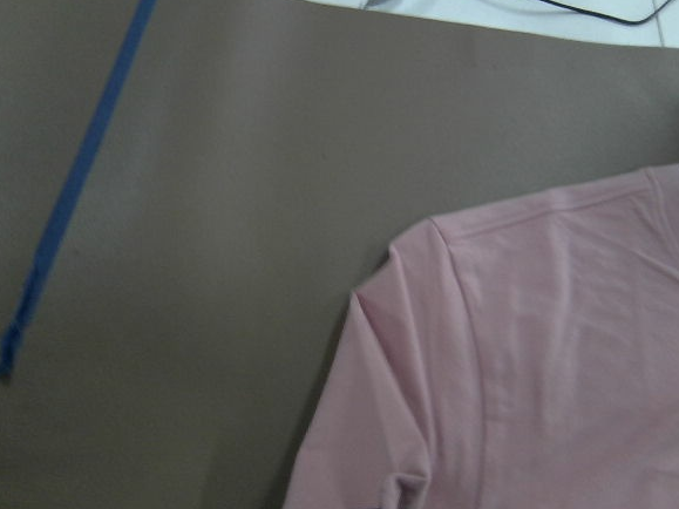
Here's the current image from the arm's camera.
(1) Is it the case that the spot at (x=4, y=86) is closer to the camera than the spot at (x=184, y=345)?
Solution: no
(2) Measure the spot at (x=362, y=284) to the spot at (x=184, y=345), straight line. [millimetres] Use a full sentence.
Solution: The direct distance between the spot at (x=362, y=284) and the spot at (x=184, y=345) works out to 87 mm.
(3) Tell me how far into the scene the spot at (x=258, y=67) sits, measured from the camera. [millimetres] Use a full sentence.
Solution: The spot at (x=258, y=67) is at a depth of 315 mm.
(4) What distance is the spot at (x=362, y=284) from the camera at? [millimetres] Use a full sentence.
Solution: The picture puts the spot at (x=362, y=284) at a depth of 263 mm.
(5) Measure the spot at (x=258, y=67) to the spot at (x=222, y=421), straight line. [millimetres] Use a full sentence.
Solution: The straight-line distance between the spot at (x=258, y=67) and the spot at (x=222, y=421) is 197 mm.
